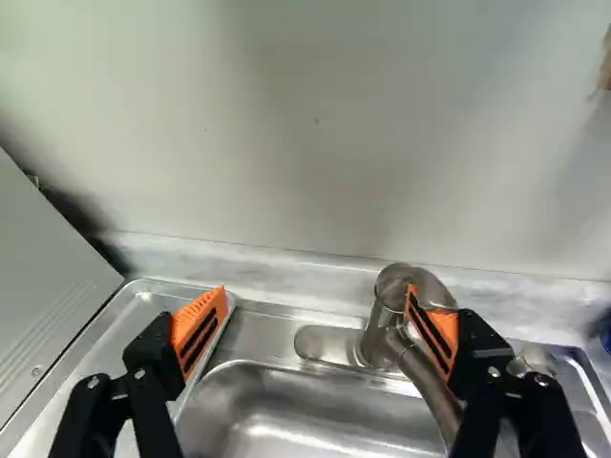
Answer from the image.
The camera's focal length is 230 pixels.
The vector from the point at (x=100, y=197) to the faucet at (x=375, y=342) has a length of 49.4 cm.
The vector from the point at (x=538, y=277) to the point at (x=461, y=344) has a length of 32.5 cm.
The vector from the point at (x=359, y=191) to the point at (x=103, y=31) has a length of 31.2 cm.
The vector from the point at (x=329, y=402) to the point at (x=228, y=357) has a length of 18.3 cm.
